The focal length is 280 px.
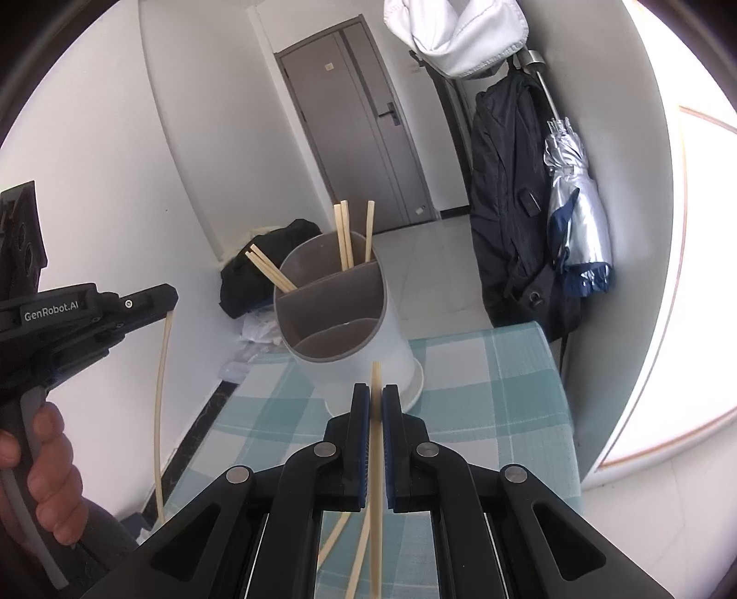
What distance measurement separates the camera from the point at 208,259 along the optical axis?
112.3 centimetres

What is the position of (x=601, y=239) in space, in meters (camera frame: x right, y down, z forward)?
(0.255, -0.091, 0.239)

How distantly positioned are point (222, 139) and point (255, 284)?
998 millimetres

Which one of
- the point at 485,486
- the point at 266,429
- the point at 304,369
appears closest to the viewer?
the point at 485,486

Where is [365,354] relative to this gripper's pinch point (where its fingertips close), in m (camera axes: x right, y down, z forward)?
(-0.011, -0.009, 0.098)

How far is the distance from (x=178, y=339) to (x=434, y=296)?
112.7 cm

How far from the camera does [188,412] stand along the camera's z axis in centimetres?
91.0

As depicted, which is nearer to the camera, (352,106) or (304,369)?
(304,369)

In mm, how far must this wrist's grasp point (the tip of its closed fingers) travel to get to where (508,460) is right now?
150

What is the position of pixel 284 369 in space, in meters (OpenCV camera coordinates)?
(-0.143, 0.077, 0.417)

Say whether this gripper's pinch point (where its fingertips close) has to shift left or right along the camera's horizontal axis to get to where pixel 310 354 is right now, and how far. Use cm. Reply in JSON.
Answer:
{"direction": "left", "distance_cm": 5.9}

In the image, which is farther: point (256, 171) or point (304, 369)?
point (256, 171)

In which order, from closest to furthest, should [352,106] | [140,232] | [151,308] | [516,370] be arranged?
[151,308], [516,370], [140,232], [352,106]

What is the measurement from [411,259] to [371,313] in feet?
4.963

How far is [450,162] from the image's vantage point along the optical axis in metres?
1.977

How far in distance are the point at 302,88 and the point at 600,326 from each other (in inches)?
103.32

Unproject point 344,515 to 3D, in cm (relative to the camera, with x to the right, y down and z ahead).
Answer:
(-2.8, 16.7, 20.0)

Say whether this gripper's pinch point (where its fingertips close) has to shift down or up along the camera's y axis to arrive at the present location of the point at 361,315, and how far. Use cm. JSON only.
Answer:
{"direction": "up", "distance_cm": 4.0}

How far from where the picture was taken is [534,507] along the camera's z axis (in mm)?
48

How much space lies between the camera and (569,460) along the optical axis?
0.556ft

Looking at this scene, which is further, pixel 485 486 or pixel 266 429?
pixel 266 429

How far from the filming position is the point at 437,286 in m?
1.342

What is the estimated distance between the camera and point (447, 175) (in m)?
2.049

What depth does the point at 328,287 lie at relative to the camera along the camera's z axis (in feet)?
0.868

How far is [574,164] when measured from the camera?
0.792 ft

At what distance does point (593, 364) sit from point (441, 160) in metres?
2.116

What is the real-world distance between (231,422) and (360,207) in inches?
91.86
